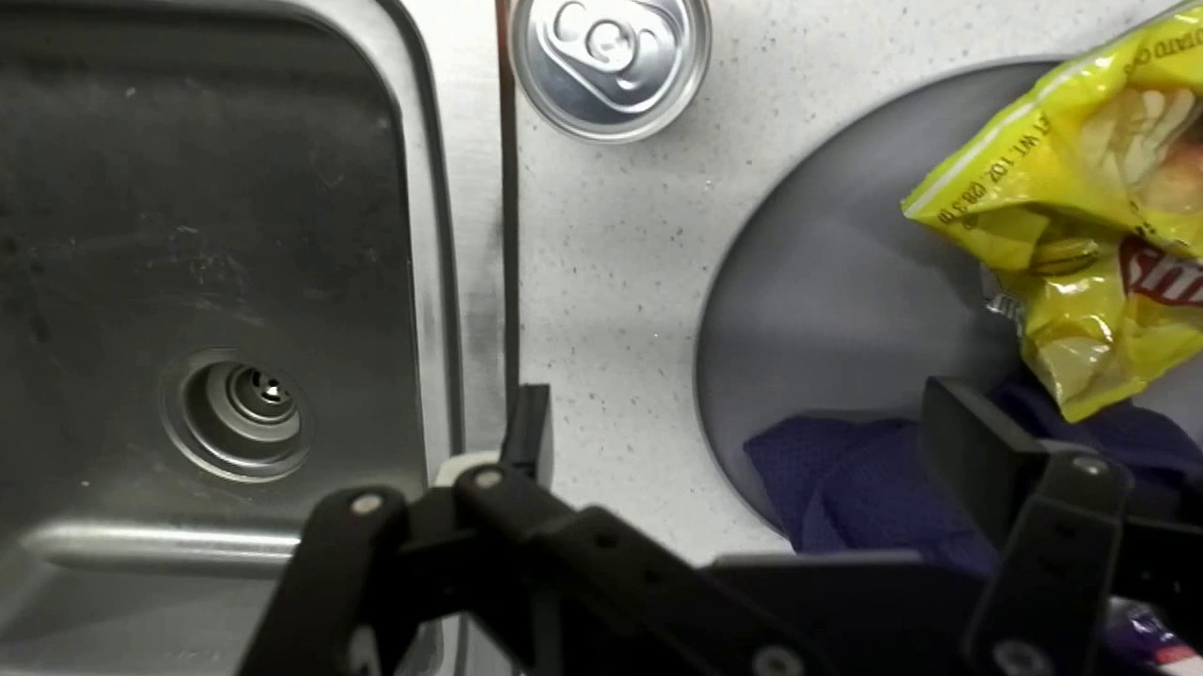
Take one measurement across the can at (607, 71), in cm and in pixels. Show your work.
Actual size ≈ 5.2 cm
Edge pixels: (514, 71), (704, 71)
Apparent size = 704 - 514 = 190 px
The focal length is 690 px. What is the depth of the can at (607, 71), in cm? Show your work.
Distance = focal length * actual size / apparent size = 690 * 5.2 / 190 = 18.9 cm
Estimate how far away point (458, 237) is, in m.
0.31
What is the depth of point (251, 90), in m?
0.41
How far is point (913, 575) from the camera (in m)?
0.09
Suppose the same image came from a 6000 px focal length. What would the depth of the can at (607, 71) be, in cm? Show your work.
Distance = focal length * actual size / apparent size = 6000 * 5.2 / 190 = 164.2 cm
